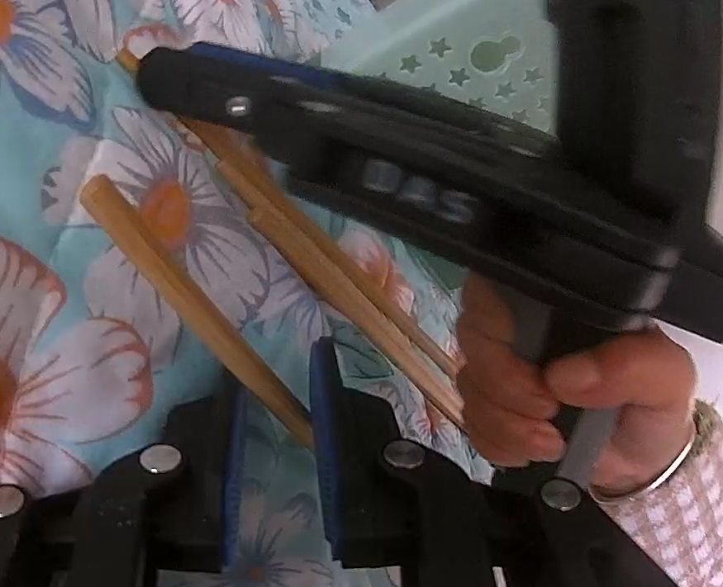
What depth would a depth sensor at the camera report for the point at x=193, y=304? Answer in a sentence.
The depth is 11.1 cm.
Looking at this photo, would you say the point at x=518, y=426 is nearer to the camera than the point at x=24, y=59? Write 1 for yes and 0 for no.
0
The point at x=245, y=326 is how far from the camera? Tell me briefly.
Around 13.4 cm.
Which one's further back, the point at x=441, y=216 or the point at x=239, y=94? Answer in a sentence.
The point at x=239, y=94 is more distant.
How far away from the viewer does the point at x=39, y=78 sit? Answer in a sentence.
The camera is 9.0 cm from the point at x=39, y=78.
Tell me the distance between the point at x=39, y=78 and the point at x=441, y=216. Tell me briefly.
Estimated: 9.2 cm.
